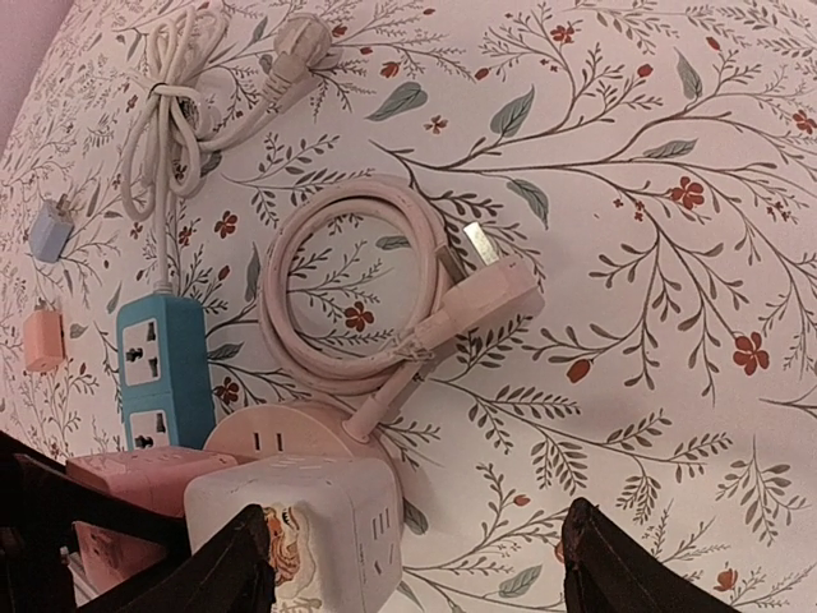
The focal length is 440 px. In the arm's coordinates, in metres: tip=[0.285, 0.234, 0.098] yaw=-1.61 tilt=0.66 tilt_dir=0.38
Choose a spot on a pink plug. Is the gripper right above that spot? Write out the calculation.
Pink plug: at (492, 291)
Where the gripper would land: (479, 458)
Offset right in the picture ≈ 0.011 m
Offset up in the picture ≈ 0.066 m
Picture right, in the arm's axes = (cos(yaw), sin(yaw)) = (cos(-1.61), sin(-1.61)) = (-0.039, -0.999)
Picture up, in the arm's axes = (-sin(yaw), cos(yaw)) = (0.999, -0.039)
Move = offset right × picture right + offset up × picture up = 0.011 × (-0.039, -0.999) + 0.066 × (0.999, -0.039) = (0.066, -0.014) m
Target = tip + move = (0.285, 0.234) + (0.066, -0.014) = (0.351, 0.220) m
Distance to move = √(0.066² + (-0.014)²) = 0.067 m
Lined up (within 0.02 m)? 0.067 ≥ 0.02, so no
